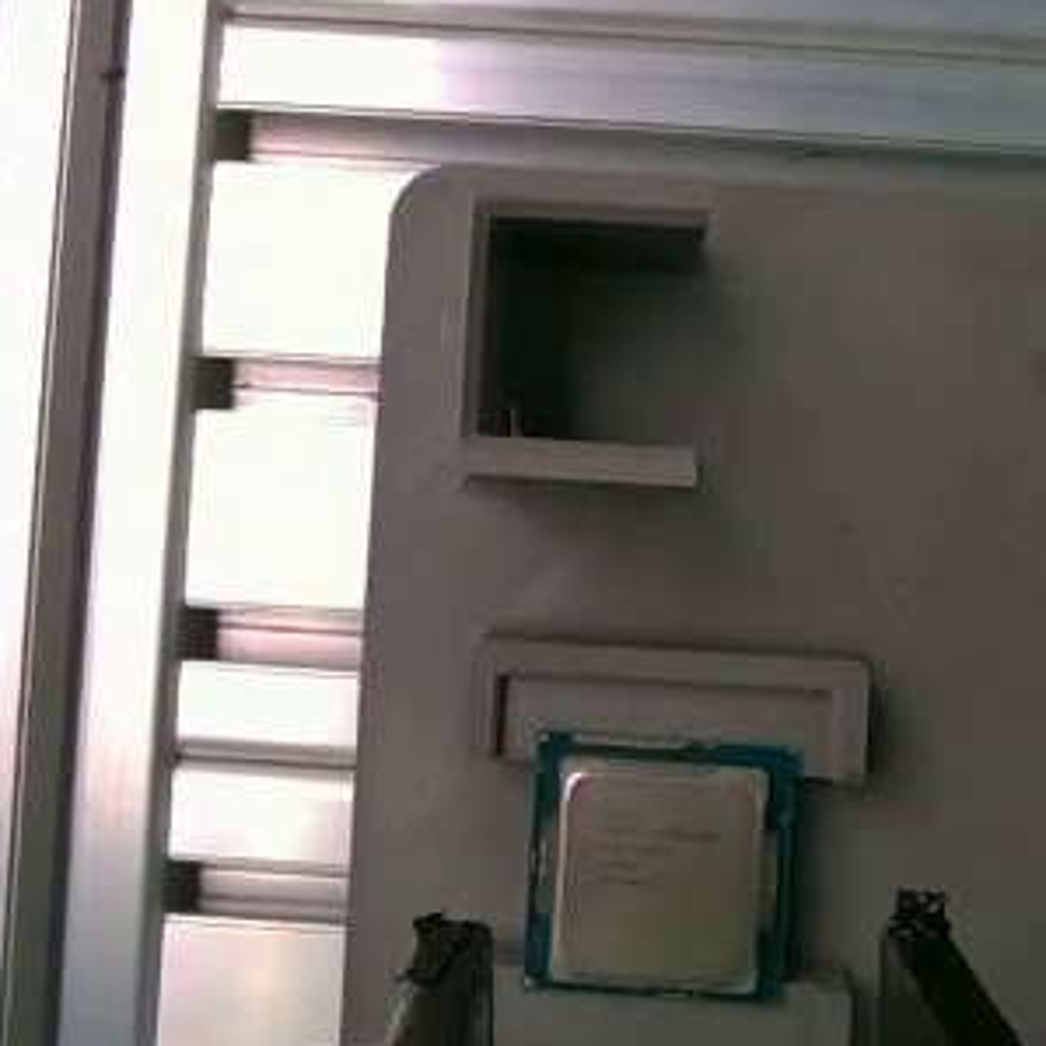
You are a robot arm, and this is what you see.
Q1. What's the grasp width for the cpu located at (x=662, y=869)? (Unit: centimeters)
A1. 3.8 cm.

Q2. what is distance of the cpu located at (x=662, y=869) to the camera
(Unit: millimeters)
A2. 197 mm.

